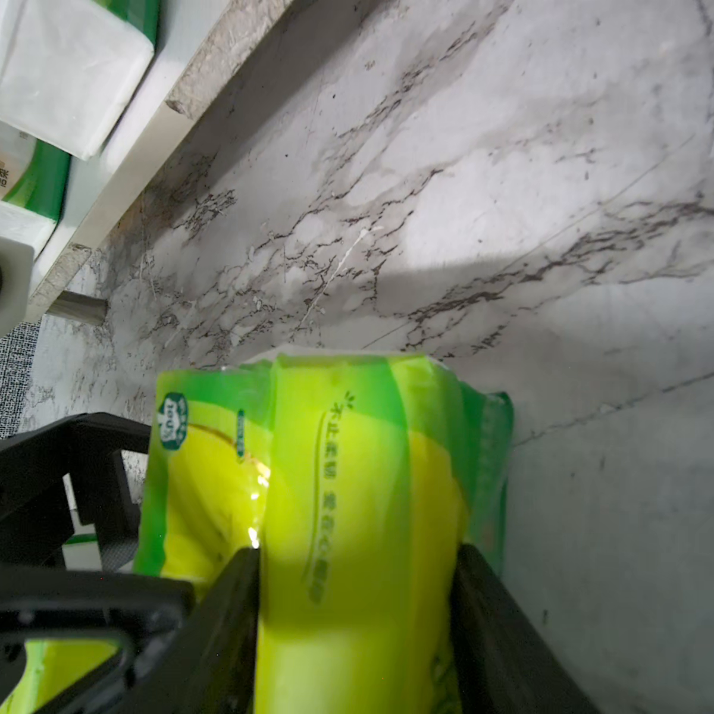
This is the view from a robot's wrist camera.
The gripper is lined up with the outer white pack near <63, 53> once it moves 13 centimetres left and 12 centimetres up.
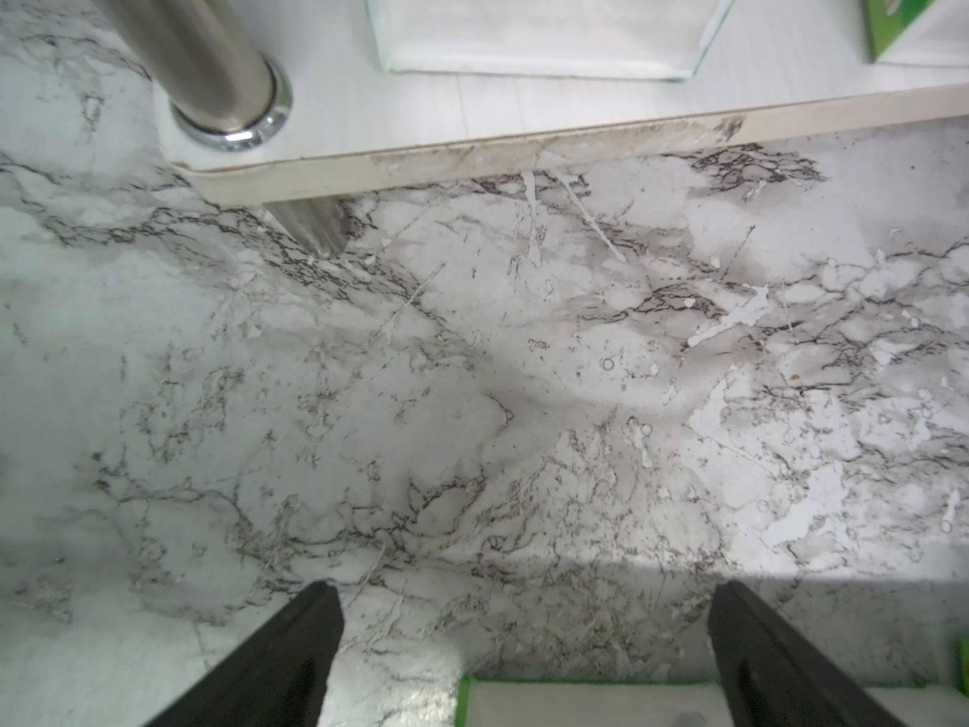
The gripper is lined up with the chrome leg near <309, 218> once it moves 8 centimetres left and 7 centimetres up.
